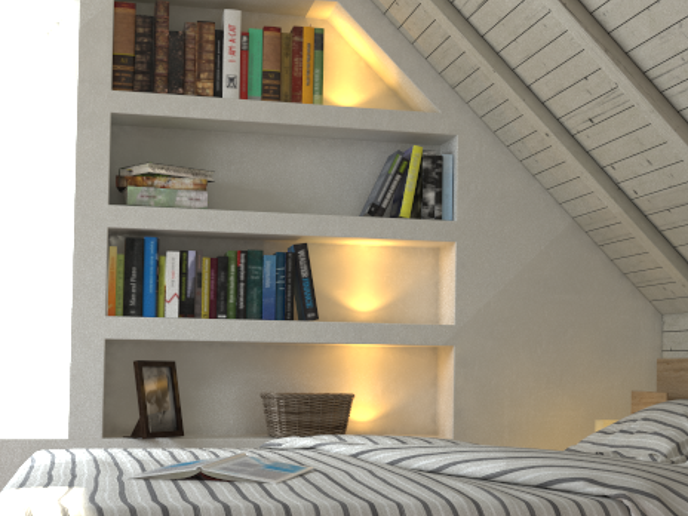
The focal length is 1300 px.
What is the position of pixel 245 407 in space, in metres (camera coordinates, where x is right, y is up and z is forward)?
(-0.30, -0.46, 4.07)

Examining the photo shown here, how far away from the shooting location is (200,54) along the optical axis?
3.96 meters

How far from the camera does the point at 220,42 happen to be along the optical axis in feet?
13.1

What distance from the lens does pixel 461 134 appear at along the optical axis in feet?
13.3

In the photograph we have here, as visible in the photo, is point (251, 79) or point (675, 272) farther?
point (251, 79)

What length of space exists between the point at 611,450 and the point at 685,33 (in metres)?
1.14

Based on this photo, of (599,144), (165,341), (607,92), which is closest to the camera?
(607,92)

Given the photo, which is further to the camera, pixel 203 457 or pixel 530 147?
pixel 530 147

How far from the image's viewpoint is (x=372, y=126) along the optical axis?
13.1ft

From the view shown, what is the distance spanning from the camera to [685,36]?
2.74 m

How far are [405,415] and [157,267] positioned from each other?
3.00ft

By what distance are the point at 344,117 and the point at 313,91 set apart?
13 cm

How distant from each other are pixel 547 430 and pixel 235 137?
134cm

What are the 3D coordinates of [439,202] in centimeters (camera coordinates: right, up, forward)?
(30, 17, 405)

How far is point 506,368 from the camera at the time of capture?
4016mm

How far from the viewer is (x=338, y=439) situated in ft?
10.5

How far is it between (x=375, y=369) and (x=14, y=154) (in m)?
1.30

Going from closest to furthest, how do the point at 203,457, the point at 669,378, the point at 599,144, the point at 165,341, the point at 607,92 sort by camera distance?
the point at 203,457 → the point at 607,92 → the point at 599,144 → the point at 669,378 → the point at 165,341

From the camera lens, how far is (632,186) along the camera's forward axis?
3.54 m

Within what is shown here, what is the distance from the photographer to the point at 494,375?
401 centimetres

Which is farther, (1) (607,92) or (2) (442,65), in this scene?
(2) (442,65)

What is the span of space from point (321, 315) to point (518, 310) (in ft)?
2.04

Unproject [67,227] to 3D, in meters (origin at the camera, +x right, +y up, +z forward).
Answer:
(-0.82, 0.09, 4.02)
